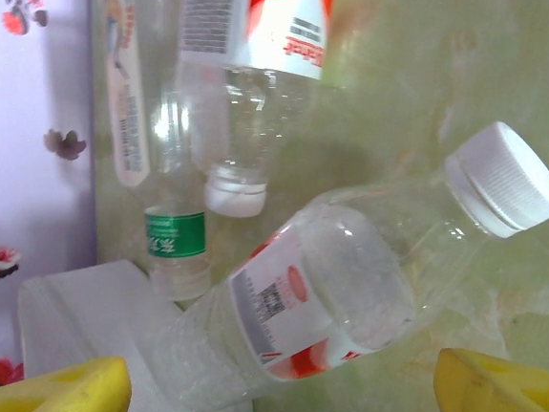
- width of the white-capped bottle near [358, 271] in scene: 5.7 cm
